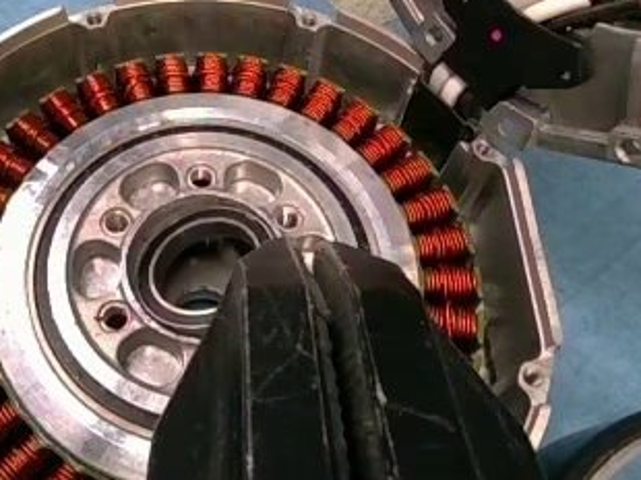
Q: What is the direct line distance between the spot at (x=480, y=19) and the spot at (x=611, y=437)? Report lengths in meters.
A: 0.056 m.
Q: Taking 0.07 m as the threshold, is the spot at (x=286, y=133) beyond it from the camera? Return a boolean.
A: True
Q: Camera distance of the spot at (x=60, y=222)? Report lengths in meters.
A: 0.109 m.
